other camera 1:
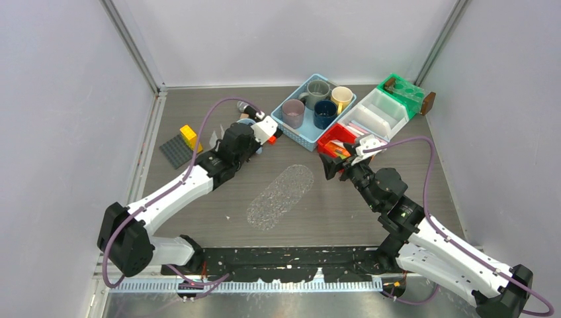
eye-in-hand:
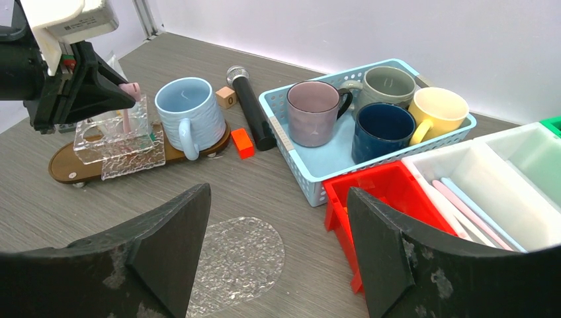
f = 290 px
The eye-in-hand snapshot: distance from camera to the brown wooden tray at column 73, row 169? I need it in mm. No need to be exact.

469 millimetres

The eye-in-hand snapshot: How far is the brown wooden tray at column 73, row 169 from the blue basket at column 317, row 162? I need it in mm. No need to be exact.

409 millimetres

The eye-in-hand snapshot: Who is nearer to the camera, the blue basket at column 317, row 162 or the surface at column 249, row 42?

The blue basket at column 317, row 162

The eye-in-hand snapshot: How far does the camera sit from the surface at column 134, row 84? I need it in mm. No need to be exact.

329 millimetres

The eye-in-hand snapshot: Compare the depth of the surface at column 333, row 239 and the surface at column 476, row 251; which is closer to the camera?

The surface at column 476, row 251

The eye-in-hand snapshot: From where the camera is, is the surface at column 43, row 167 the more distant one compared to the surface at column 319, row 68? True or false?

False

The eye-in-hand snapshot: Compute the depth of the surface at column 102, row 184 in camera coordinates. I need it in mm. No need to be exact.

481 millimetres

